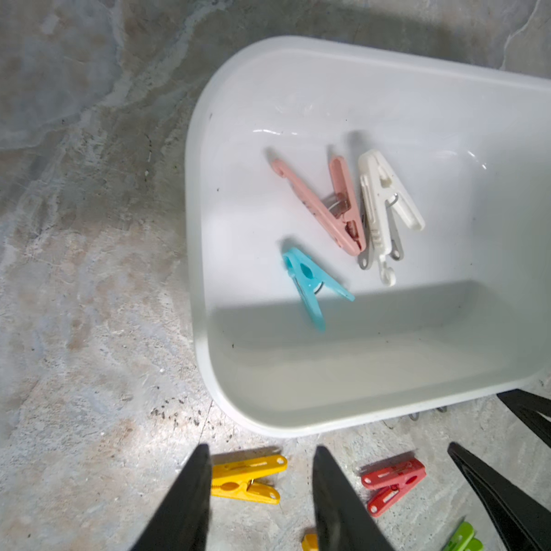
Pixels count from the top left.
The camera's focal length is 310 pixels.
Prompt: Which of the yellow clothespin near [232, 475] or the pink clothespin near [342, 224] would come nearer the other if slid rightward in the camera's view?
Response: The yellow clothespin.

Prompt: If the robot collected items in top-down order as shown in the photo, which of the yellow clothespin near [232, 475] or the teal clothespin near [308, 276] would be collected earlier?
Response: The teal clothespin.

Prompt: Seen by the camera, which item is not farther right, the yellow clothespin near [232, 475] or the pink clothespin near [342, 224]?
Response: The yellow clothespin.

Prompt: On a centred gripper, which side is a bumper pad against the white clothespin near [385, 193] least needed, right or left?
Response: Left.

